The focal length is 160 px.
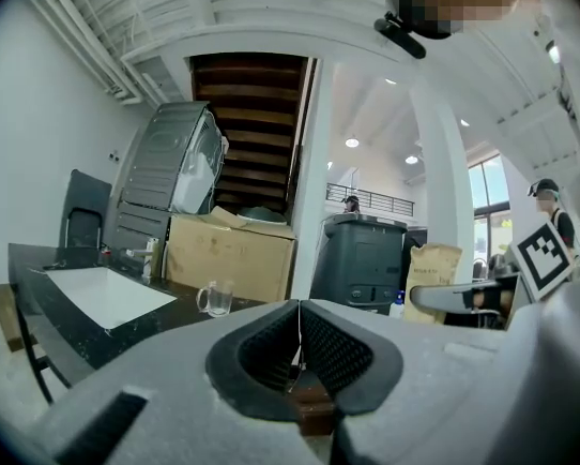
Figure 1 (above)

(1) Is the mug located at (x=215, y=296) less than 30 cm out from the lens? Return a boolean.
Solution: False
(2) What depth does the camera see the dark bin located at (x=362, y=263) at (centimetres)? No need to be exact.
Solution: 93 cm
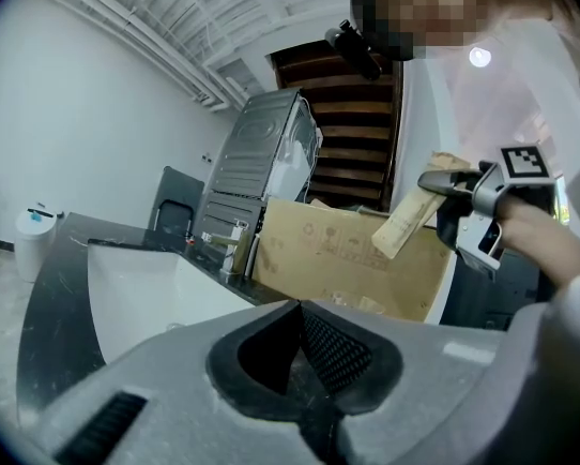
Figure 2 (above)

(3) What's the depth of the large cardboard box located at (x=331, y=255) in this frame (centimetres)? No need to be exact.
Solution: 39 cm
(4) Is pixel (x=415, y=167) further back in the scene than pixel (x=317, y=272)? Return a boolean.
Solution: True
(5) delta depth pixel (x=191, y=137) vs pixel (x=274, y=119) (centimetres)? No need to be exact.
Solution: 109 cm
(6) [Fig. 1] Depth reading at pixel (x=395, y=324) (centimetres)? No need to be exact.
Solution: 7 cm
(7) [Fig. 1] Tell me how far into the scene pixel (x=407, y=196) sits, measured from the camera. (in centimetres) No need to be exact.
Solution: 333 cm
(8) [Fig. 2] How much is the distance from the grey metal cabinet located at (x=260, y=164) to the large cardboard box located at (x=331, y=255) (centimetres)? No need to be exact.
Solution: 74 cm
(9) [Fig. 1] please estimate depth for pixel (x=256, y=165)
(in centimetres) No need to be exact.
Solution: 221 cm
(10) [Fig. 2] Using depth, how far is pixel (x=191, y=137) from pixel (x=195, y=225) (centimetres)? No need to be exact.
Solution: 133 cm
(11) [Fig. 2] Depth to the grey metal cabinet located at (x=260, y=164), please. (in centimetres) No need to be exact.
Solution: 90 cm
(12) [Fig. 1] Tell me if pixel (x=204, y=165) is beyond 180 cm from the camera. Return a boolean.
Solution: False
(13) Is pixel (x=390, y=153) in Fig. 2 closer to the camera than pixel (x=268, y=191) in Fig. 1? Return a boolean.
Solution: True
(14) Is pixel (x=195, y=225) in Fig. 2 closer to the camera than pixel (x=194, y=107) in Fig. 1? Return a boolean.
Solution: False
